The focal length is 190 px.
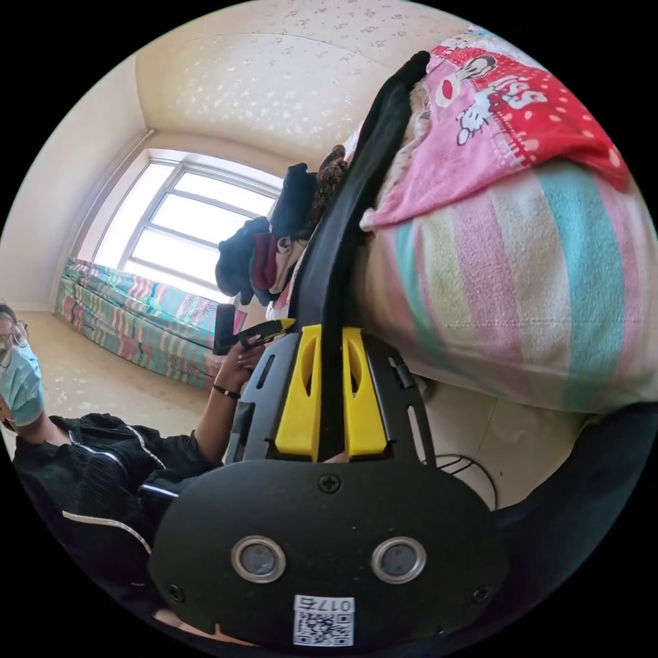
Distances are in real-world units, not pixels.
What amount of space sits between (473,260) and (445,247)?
0.019 metres

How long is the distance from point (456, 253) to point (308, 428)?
0.107m

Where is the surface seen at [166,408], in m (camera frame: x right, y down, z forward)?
(-0.986, 0.438, 0.867)

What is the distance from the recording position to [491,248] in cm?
6.4

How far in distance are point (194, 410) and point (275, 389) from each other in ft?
4.418

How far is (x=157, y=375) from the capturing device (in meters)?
1.149

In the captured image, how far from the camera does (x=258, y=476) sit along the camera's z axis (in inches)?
1.77

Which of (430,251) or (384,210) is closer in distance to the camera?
(430,251)

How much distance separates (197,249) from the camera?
1.429 meters

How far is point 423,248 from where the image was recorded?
0.102 m

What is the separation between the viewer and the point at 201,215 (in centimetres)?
140.2

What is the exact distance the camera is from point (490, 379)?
97 mm

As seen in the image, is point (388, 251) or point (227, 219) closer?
point (388, 251)

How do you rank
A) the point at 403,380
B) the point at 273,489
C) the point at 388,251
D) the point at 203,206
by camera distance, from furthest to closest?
the point at 203,206 → the point at 388,251 → the point at 403,380 → the point at 273,489

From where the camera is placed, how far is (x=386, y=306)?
14.6 cm

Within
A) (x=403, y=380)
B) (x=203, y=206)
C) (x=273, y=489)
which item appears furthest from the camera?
(x=203, y=206)

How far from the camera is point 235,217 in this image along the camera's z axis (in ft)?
5.049

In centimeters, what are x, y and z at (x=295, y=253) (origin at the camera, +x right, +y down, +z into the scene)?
(-11.9, -29.7, 64.6)

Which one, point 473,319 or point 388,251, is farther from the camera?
point 388,251

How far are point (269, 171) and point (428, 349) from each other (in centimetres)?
214.8

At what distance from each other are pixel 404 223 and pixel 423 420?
0.400ft

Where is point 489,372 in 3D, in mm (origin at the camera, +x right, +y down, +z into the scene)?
(98, 22, 92)
